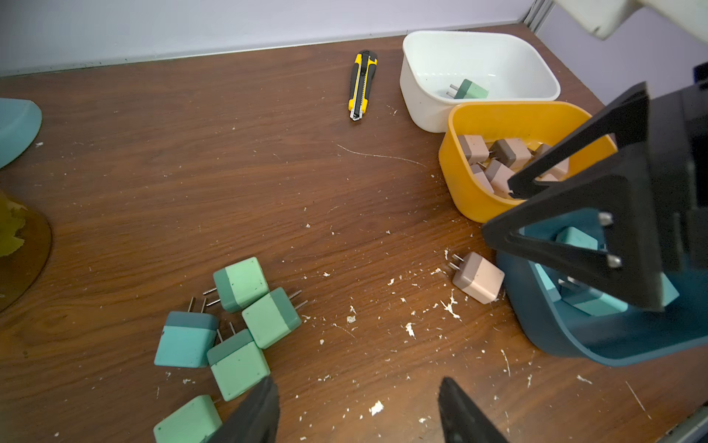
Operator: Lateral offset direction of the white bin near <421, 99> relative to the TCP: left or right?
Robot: right
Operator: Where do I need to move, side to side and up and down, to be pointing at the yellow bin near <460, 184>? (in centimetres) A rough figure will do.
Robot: right by 14 centimeters, up by 0 centimeters
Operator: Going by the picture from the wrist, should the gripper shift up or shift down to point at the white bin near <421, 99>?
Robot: up
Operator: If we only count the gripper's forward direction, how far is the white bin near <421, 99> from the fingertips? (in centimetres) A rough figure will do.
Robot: approx. 36 centimeters
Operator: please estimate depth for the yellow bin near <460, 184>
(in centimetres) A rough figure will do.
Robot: approx. 33 centimeters
